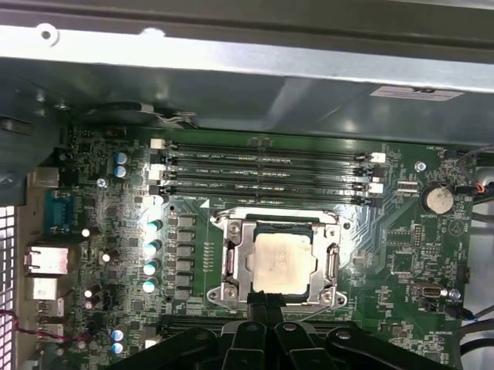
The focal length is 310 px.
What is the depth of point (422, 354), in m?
0.235
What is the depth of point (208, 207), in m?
0.222
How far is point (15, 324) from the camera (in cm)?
18.1
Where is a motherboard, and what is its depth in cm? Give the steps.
Position in the image: (182, 221)
Edges: (68, 246), (466, 257)
Size in the image = √((466 − 68)² + (257 − 246)²) = 398 px
Real size ≈ 28.7 cm
Depth = focal length × real size ÷ size in the image = 310 × 28.7 ÷ 398 = 22.4 cm
